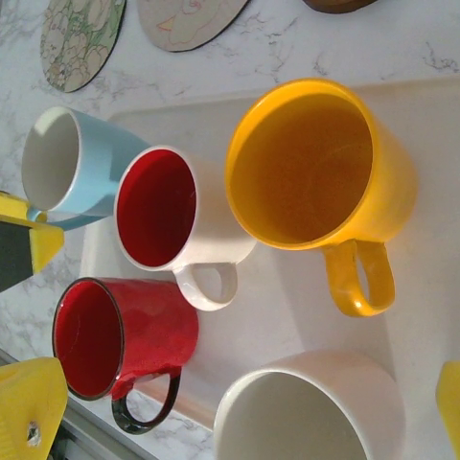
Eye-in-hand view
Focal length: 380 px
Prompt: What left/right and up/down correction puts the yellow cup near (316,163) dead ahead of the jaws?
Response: 4 cm right, 1 cm up.

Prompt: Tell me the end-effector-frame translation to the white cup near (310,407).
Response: 4 cm right, 12 cm down, 10 cm forward.

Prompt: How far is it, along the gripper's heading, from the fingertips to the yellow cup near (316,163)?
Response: 19 cm.

